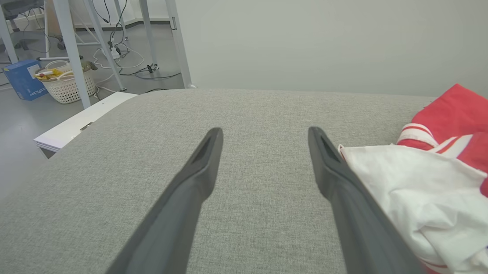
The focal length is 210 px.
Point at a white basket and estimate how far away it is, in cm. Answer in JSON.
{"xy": [61, 86], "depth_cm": 107.5}
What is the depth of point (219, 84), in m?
0.706
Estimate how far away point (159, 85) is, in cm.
133.4
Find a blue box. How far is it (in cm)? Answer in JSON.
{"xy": [27, 86], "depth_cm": 115.4}
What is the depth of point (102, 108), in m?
0.766
